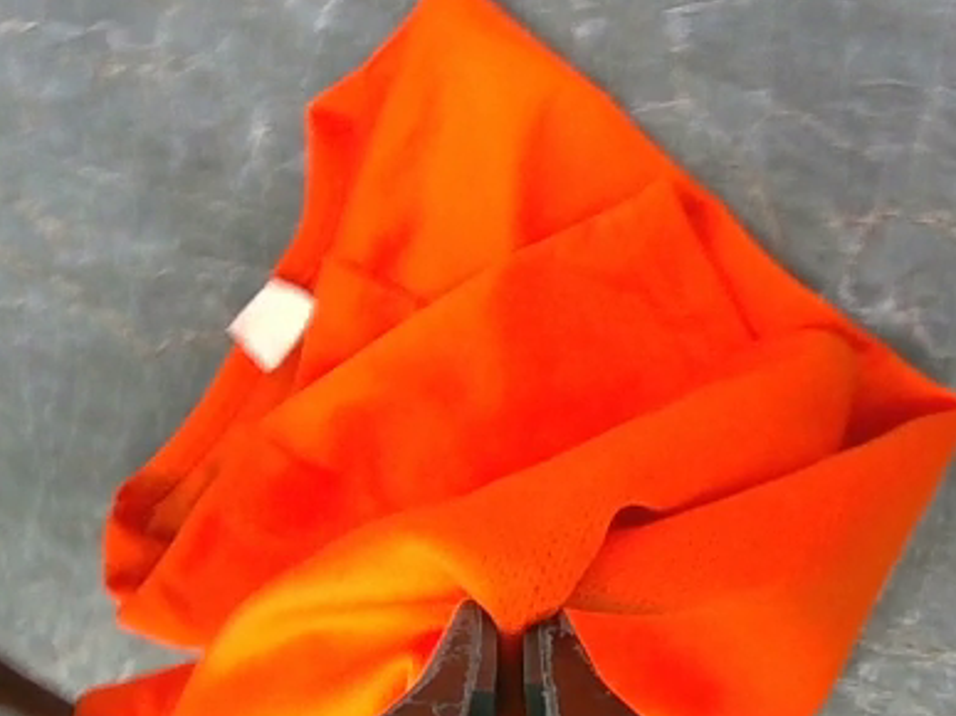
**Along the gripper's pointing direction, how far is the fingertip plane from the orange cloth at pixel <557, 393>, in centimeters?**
Approximately 12.1 centimeters.

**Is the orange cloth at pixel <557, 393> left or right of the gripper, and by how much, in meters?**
Right 0.012 meters.

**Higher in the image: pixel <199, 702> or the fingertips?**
The fingertips.

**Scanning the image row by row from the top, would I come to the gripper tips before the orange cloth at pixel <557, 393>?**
No.

